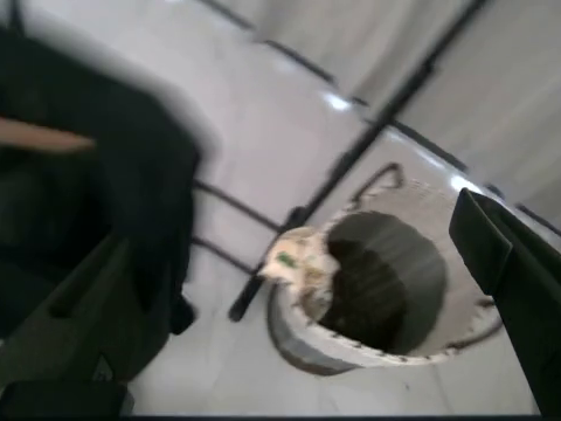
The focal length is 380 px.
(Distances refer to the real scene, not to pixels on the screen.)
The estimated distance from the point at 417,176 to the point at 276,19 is 2.6 feet.
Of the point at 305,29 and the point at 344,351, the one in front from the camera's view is the point at 344,351.
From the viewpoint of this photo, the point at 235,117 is 4.2 feet away.
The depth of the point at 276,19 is 4.5 feet.
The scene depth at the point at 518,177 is 4.7 feet.
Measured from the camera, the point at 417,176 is 4.8 feet away.
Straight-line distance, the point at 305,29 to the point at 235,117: 1.5 feet.
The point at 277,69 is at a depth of 4.7 feet.
